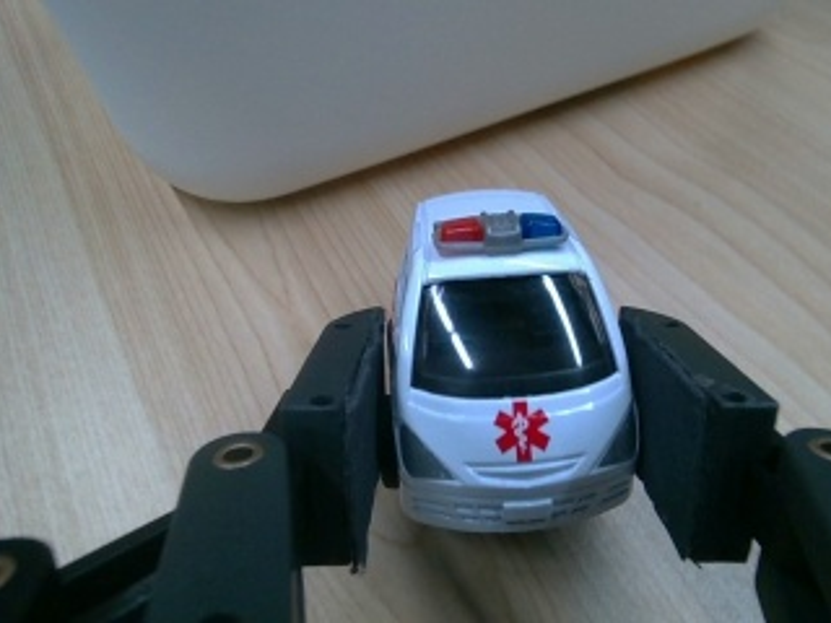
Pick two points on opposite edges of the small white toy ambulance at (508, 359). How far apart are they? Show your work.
Physical size ≈ 3.4 cm
Opposite edges: (391, 370), (621, 349)
Apparent size = √((621 - 391)² + (370 - 349)²) = 231 px
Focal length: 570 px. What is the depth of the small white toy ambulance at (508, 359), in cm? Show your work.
Distance = focal length · physical size / apparent size = 570 · 3.4 / 231 = 8.4 cm
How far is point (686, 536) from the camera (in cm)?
7.4
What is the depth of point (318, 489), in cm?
7.1
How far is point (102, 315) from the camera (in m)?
0.138
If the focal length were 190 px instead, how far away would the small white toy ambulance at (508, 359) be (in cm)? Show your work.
Distance = focal length · physical size / apparent size = 190 · 3.4 / 231 = 2.8 cm
